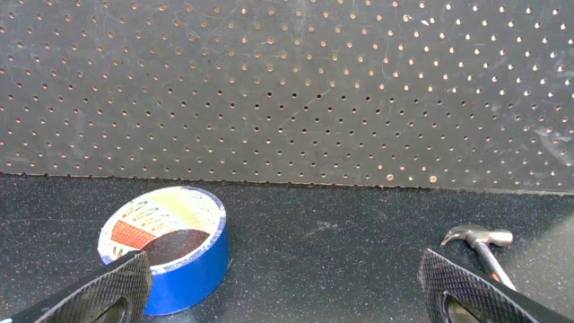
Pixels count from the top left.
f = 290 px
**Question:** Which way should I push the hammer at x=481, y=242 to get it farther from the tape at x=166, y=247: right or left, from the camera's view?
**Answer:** right

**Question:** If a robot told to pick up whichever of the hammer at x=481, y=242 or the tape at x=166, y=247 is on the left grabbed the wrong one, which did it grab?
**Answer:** the hammer

